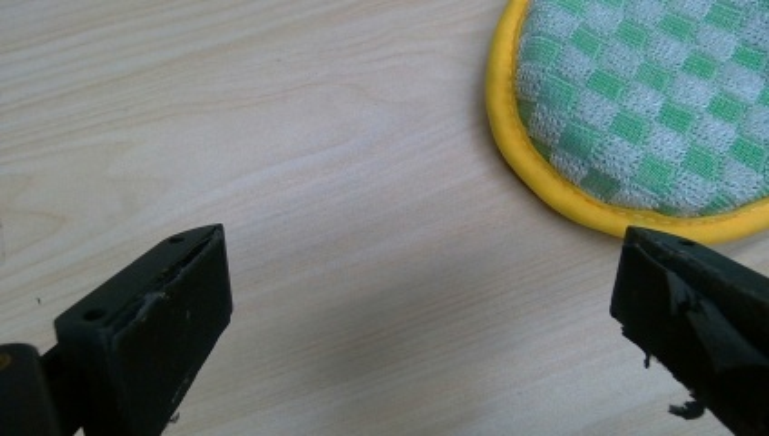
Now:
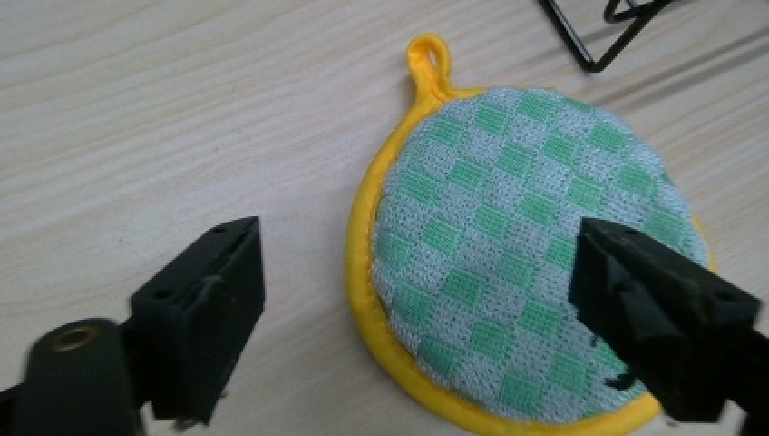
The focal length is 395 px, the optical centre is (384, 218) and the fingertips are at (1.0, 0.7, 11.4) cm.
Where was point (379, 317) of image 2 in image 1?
[517, 124]
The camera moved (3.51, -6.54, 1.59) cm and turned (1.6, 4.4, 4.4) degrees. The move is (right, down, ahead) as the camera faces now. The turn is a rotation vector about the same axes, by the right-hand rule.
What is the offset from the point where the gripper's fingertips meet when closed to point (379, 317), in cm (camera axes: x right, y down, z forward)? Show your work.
In image 1: (517, 124)
Lens distortion: small
Corrected for the turn = (517, 124) rotated by (-1.6, -4.4, -4.4) degrees = (476, 129)
Parallax in y = 129 - 317 = -188 px
Pixels from centre = 129 - 218 = -89 px
Depth = (focal length · move down - pixels from centre · move ahead) / parallax = (395 · (-6.54) - (-89) · 1.59) / (-188) = (-2583.3 - (-141.51)) / (-188) = -2441.79 / (-188) = 13.0 cm
Right of the camera = (x - centre x) · depth / focal length = (379 - 384) · 13.0 / 395 = -0.2 cm
Down from the camera = (y - centre y) · depth / focal length = (317 - 218) · 13.0 / 395 = 3.3 cm
Offset = (right, down, depth) - fingertips = (-0.2, 3.3, 13.0) - (1.0, 0.7, 11.4) = (-1.2, 2.6, 1.6) cm
Between the fingers? no
